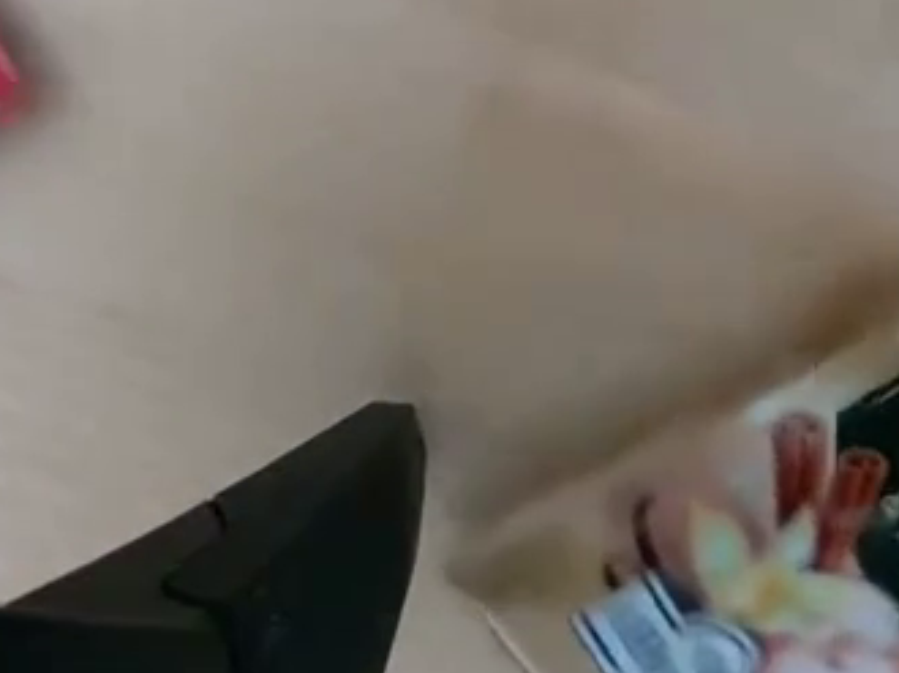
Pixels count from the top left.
Tell me how to nudge the arm so it's aiming right at the pale packet seen at 810,570. In cm, please.
right by 2.0, down by 2.2
